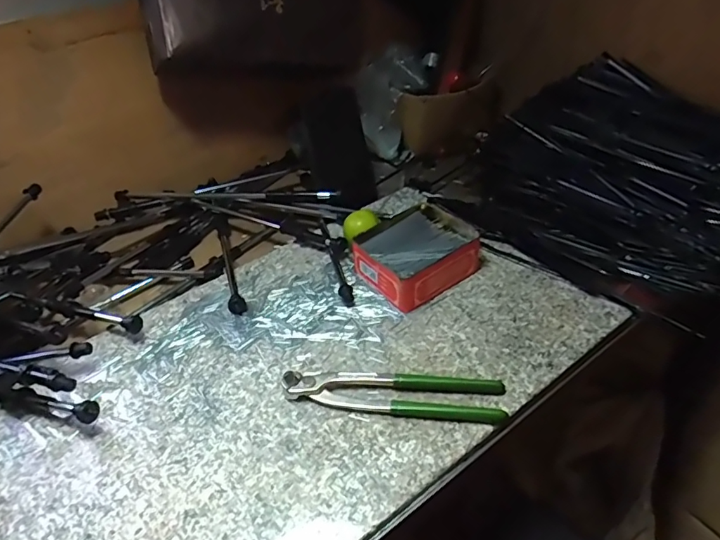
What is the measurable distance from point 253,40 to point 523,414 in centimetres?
55.1

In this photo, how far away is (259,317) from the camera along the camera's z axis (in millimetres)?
549

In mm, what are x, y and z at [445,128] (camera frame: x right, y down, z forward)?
(144, -237, 832)

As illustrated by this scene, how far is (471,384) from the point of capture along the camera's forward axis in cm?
45.8

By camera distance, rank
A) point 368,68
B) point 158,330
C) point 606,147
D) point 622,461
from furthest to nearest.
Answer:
point 622,461
point 368,68
point 606,147
point 158,330

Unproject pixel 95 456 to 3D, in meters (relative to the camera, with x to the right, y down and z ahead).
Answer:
(-0.236, 0.166, 0.430)

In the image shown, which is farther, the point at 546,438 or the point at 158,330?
the point at 546,438

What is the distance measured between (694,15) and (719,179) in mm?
249

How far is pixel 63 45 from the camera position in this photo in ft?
1.988

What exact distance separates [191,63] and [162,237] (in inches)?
9.44

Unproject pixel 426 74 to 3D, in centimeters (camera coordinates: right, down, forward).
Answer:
(11.2, -33.2, 84.2)

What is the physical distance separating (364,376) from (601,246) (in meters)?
0.334

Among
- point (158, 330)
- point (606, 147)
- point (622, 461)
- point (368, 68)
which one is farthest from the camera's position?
point (622, 461)

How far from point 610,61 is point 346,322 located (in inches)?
21.65

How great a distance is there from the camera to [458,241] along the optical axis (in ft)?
1.954

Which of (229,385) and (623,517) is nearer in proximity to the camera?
(229,385)

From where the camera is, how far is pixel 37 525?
0.384m

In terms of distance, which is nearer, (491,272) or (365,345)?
(365,345)

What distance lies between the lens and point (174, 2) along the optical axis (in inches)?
23.11

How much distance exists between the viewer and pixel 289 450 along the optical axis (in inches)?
16.68

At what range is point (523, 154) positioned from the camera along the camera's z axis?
68.6 cm

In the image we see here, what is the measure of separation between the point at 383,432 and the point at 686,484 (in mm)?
727

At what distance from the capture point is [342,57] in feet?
2.419
